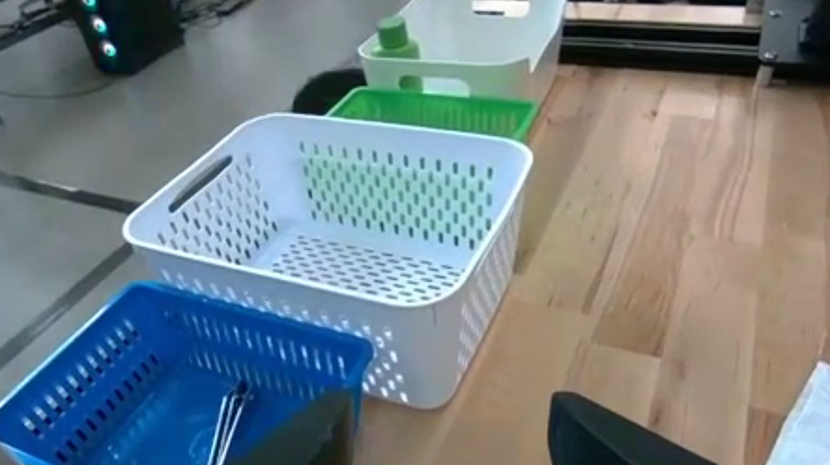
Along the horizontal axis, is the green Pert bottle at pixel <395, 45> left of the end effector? Yes.
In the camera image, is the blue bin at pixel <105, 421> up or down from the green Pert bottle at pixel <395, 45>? down
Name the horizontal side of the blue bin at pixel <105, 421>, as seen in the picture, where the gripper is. right
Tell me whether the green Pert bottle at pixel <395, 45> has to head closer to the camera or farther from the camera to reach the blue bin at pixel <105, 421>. closer
